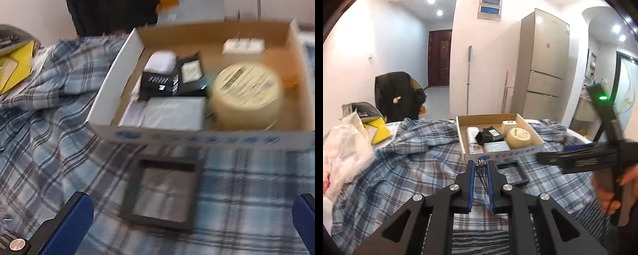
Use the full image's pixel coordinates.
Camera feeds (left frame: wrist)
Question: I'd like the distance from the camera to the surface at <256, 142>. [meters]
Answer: around 0.209 m

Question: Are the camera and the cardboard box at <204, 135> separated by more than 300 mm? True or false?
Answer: false

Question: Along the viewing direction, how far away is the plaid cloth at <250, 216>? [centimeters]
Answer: around 18.8 cm

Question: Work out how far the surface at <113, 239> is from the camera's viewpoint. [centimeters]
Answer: around 21.2 cm

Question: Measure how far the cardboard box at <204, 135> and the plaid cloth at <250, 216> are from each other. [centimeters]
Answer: around 8.7 cm

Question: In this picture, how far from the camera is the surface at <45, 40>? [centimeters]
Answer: around 169.4 cm

